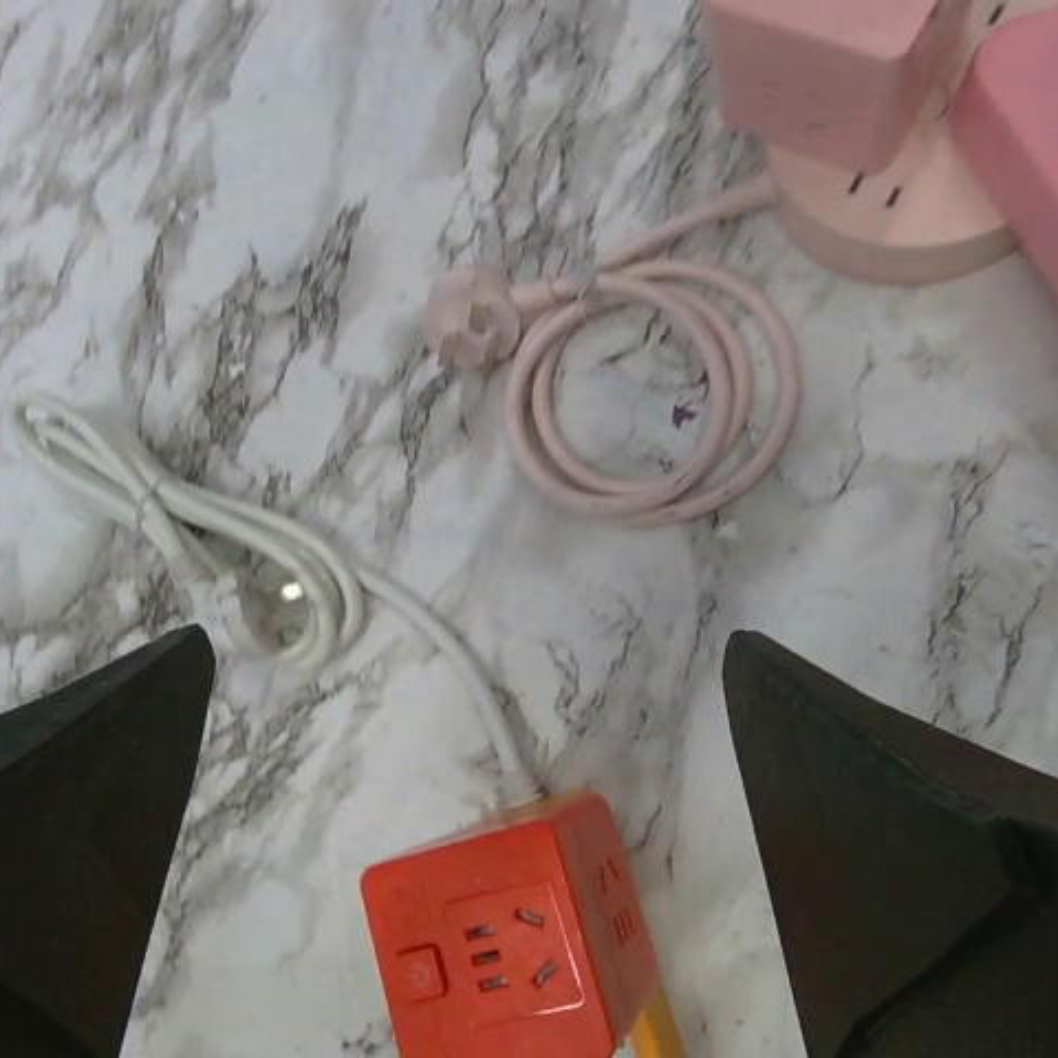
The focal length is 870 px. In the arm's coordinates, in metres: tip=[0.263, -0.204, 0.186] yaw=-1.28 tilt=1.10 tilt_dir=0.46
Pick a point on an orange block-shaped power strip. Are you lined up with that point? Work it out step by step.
Orange block-shaped power strip: at (499, 937)
Going straight down, the gripper lands at: (640, 680)
Gap right in the image ≈ -0.022 m
Gap up in the image ≈ -0.067 m
Image right, in the arm's axes = (cos(yaw), sin(yaw)) = (cos(-1.28), sin(-1.28)) = (0.287, -0.958)
Image up, in the arm's axes = (-sin(yaw), cos(yaw)) = (0.958, 0.287)
Move = gap right * image right + gap up * image up = -0.022 * (0.287, -0.958) + (-0.067) * (0.958, 0.287) = (-0.071, 0.002) m
Goal = tip + move = (0.263, -0.204) + (-0.071, 0.002) = (0.192, -0.202) m
Length of the move = sqrt((-0.071)^2 + 0.002^2) = 0.071 m
Lined up (within 0.02 m)? 0.071 >= 0.02, so no
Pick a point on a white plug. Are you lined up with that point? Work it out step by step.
White plug: at (241, 620)
Going straight down, the gripper lands at: (640, 680)
Gap right in the image ≈ -0.134 m
Gap up in the image ≈ 0.021 m
Image right, in the arm's axes = (cos(yaw), sin(yaw)) = (cos(-1.28), sin(-1.28)) = (0.287, -0.958)
Image up, in the arm's axes = (-sin(yaw), cos(yaw)) = (0.958, 0.287)
Move = gap right * image right + gap up * image up = -0.134 * (0.287, -0.958) + 0.021 * (0.958, 0.287) = (-0.018, 0.134) m
Goal = tip + move = (0.263, -0.204) + (-0.018, 0.134) = (0.245, -0.070) m
Length of the move = sqrt((-0.018)^2 + 0.134^2) = 0.135 m
Lined up (within 0.02 m)? 0.135 >= 0.02, so no
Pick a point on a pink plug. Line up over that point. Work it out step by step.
Pink plug: at (479, 320)
Going straight down, the gripper lands at: (640, 680)
Gap right in the image ≈ -0.049 m
Gap up in the image ≈ 0.130 m
Image right, in the arm's axes = (cos(yaw), sin(yaw)) = (cos(-1.28), sin(-1.28)) = (0.287, -0.958)
Image up, in the arm's axes = (-sin(yaw), cos(yaw)) = (0.958, 0.287)
Move = gap right * image right + gap up * image up = -0.049 * (0.287, -0.958) + 0.130 * (0.958, 0.287) = (0.110, 0.084) m
Goal = tip + move = (0.263, -0.204) + (0.110, 0.084) = (0.373, -0.120) m
Length of the move = sqrt(0.110^2 + 0.084^2) = 0.138 m
Lined up already (within 0.02 m)? 0.138 >= 0.02, so no
